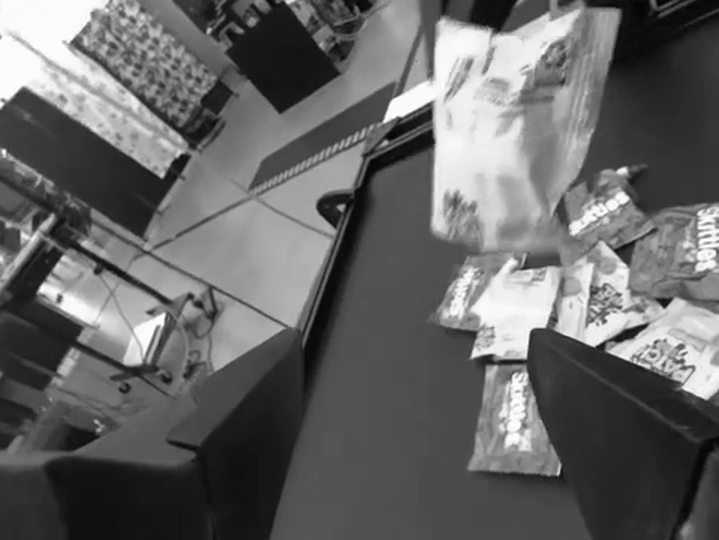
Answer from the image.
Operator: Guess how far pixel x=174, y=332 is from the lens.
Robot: 10.0 feet
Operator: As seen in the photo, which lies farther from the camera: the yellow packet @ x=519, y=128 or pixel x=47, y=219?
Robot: Pixel x=47, y=219
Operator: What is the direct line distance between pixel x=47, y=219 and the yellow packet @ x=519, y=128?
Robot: 9.5 feet
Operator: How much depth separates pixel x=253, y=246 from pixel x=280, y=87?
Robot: 3.5 feet
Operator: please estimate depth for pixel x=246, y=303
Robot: 8.7 feet
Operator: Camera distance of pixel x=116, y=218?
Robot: 15.0 feet
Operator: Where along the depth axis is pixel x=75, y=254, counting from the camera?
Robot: 9.0 feet
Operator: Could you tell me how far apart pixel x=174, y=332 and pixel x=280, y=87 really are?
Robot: 7.6 feet
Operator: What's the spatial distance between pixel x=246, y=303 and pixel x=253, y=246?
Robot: 1.9 feet
